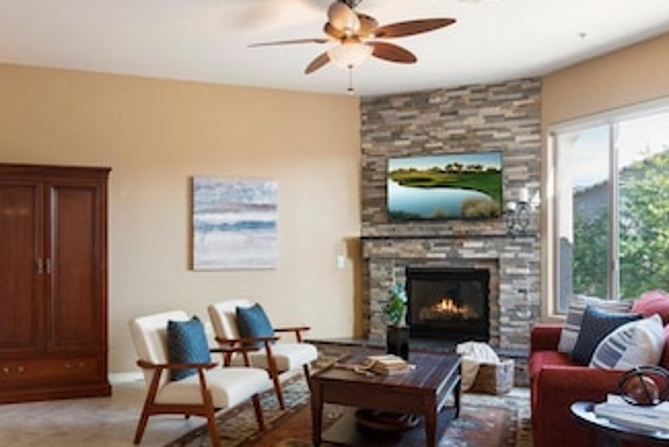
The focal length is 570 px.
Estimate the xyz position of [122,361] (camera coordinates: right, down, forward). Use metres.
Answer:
(-2.03, 1.32, 5.14)

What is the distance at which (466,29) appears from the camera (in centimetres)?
482

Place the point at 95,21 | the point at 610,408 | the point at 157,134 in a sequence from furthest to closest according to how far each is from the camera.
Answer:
the point at 157,134
the point at 95,21
the point at 610,408

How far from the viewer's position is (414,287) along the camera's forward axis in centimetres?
640

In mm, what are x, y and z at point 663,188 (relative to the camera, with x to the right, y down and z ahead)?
(2670, -261, 5404)

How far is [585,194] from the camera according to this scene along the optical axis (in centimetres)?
602

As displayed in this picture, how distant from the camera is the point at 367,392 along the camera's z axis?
11.0 ft

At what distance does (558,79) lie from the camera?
610 centimetres

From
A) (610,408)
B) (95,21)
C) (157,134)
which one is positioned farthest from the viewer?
(157,134)

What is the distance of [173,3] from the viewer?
391 centimetres

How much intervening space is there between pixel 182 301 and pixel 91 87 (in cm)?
223

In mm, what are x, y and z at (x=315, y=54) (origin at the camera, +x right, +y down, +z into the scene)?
(-201, -1452, 5151)

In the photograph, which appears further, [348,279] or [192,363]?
[348,279]

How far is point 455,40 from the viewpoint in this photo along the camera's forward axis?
5018 millimetres

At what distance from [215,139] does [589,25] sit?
330 cm

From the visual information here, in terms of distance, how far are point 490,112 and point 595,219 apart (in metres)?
1.45

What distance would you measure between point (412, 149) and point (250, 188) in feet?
5.92

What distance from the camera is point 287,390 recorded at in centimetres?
497

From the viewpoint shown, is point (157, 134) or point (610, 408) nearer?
point (610, 408)

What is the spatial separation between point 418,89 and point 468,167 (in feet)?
3.21

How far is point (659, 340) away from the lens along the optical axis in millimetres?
3077

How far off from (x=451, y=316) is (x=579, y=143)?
2052mm
